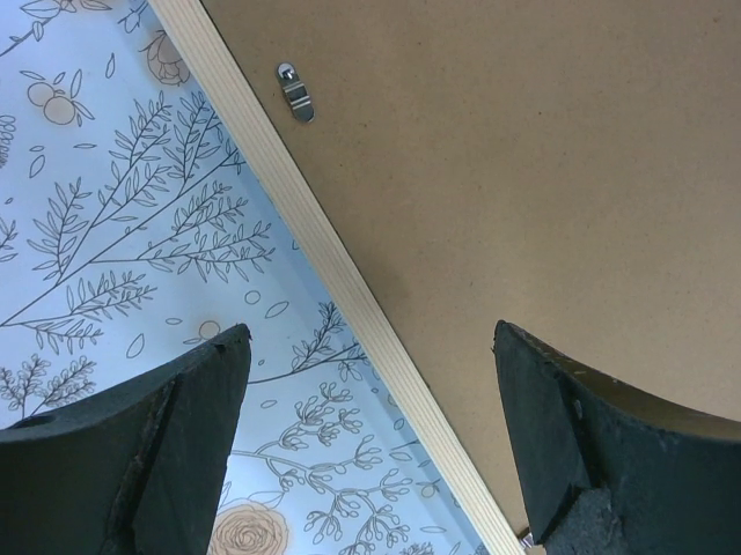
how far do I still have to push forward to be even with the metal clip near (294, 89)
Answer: roughly 8.2 cm
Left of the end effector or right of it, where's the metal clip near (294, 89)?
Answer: left
